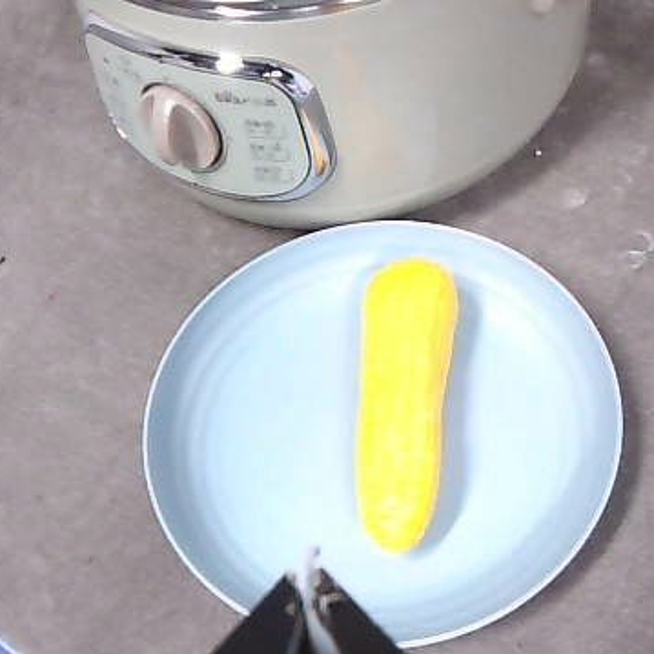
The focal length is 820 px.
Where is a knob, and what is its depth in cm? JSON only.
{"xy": [186, 137], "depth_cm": 34.4}
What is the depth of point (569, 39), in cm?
36.2
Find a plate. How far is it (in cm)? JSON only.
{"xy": [254, 387], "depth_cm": 37.7}
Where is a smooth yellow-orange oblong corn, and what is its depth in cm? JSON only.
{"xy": [412, 299], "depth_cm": 34.4}
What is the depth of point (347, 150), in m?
0.345
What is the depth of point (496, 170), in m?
0.393
